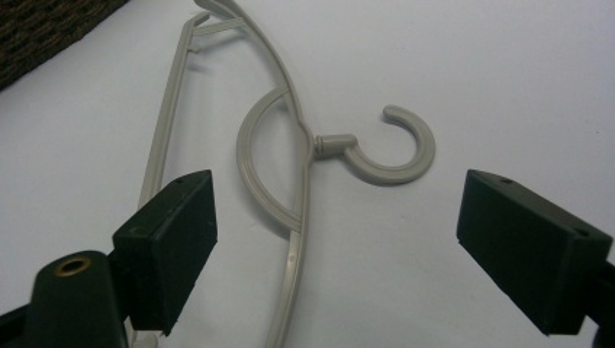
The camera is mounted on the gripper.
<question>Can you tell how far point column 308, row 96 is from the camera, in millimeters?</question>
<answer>256</answer>
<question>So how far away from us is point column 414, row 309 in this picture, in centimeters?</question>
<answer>16.9</answer>
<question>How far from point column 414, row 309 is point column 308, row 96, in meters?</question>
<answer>0.171</answer>
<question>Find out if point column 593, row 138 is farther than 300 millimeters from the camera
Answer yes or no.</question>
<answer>No</answer>
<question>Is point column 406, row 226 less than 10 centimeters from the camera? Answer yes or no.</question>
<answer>No</answer>
